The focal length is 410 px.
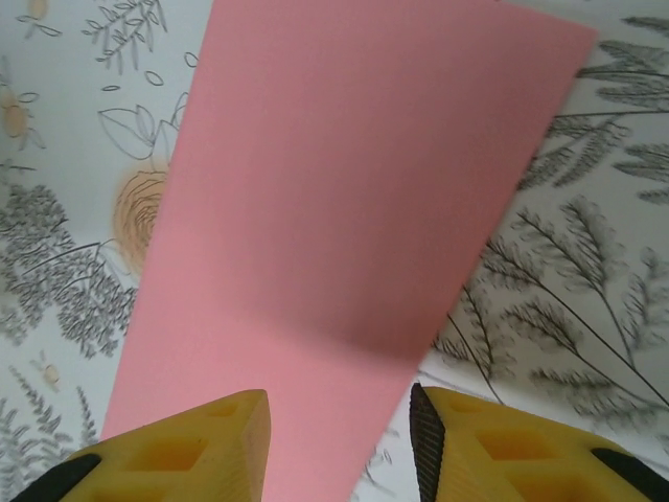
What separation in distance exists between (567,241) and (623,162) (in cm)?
1.9

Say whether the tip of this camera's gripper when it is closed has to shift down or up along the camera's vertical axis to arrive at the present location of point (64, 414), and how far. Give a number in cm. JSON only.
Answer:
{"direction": "down", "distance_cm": 3.4}

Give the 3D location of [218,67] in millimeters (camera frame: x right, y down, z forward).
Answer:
(-34, -53, 117)

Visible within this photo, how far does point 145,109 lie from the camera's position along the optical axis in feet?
0.425

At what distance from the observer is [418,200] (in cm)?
10.2

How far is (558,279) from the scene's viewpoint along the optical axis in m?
0.093

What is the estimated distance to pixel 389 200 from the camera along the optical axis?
0.105 meters

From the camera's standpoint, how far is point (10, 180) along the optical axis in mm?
160

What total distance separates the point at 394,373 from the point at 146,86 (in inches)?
4.55

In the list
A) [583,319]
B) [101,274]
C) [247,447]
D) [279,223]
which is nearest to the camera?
[247,447]

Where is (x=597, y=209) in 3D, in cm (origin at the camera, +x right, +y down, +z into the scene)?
(5.7, -0.9, 8.8)

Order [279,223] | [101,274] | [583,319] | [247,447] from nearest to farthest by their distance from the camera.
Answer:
[247,447], [583,319], [279,223], [101,274]

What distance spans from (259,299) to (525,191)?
0.260 ft

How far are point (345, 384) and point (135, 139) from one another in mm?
103

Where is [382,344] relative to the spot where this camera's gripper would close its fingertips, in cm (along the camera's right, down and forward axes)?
(1.1, -1.0, 1.9)

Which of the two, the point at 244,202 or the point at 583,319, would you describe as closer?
the point at 583,319

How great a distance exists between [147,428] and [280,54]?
0.309 ft

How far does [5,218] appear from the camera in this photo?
16.5 centimetres

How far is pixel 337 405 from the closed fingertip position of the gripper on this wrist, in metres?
0.029

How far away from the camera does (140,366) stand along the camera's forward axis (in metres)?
0.149

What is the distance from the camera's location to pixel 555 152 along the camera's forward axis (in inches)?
3.52

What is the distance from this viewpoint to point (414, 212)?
0.103 m

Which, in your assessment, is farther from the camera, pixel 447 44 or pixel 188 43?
pixel 188 43

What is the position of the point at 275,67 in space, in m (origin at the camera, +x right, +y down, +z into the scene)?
(-0.017, -0.050, 0.111)

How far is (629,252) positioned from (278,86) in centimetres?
9.4

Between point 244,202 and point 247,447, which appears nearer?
point 247,447

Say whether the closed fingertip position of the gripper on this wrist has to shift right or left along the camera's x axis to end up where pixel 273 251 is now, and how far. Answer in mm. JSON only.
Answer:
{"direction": "left", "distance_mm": 20}
